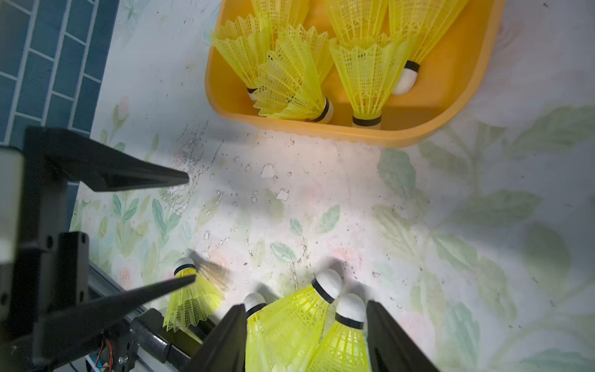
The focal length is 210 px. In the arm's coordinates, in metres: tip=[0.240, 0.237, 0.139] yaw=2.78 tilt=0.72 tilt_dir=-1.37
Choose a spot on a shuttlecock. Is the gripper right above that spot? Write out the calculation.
Shuttlecock: at (424, 18)
Spot straight below the gripper: (355, 262)
Gap right in the picture ≈ 0.067 m
Gap up in the picture ≈ 0.189 m
Picture right, in the arm's axes = (cos(yaw), sin(yaw)) = (cos(2.78), sin(2.78)) = (-0.935, 0.354)
Picture up, in the arm's axes = (-sin(yaw), cos(yaw)) = (-0.354, -0.935)
Move = gap right × picture right + gap up × picture up = 0.067 × (-0.935, 0.354) + 0.189 × (-0.354, -0.935) = (-0.130, -0.153) m
Goal = tip + move = (0.240, 0.237) + (-0.130, -0.153) = (0.110, 0.084) m
Length of the move = √((-0.130)² + (-0.153)²) = 0.201 m
Lined up (within 0.02 m)? 0.201 ≥ 0.02, so no
